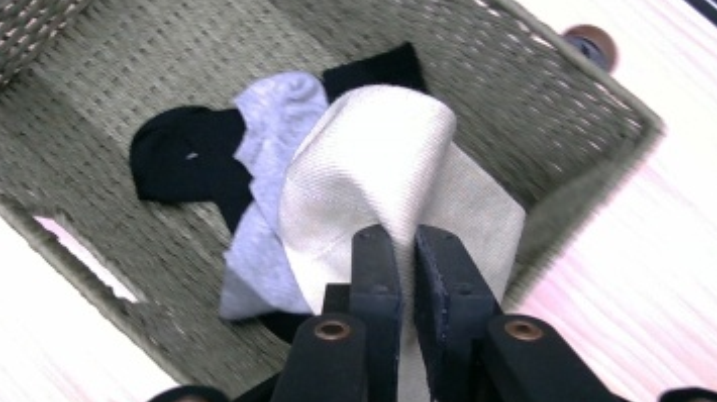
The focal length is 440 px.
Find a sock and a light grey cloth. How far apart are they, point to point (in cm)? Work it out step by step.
Sock: at (390, 67), depth ≈ 33.3 cm
Light grey cloth: at (281, 104), depth ≈ 31.9 cm
Difference in the image plane ≈ 8.6 cm
Depth difference = 33.3 − 31.9 = 1.4 cm
Distance = √(difference in the image plane² + depth difference²) = √(8.6² + 1.4²) = 8.7 cm
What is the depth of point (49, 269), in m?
0.339
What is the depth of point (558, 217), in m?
0.248
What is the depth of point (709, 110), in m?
0.339
